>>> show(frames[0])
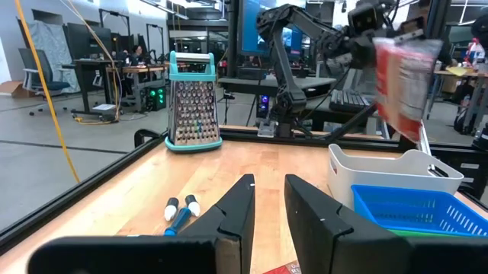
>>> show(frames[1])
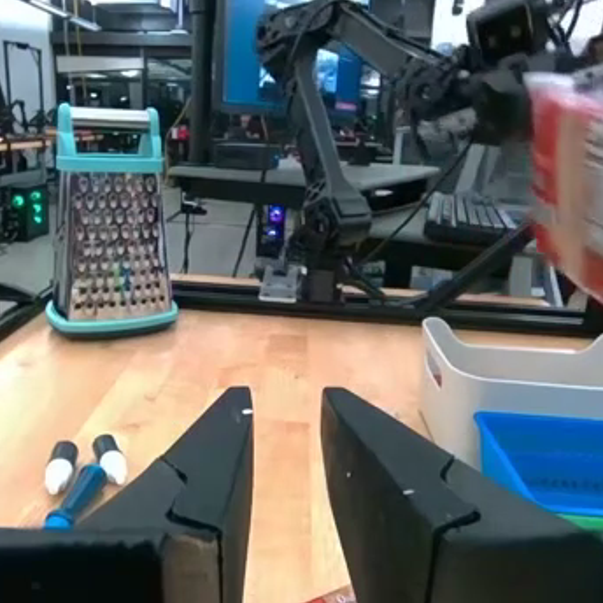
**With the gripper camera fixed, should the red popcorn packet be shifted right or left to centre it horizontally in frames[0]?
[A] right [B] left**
B

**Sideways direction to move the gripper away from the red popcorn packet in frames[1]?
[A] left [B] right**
A

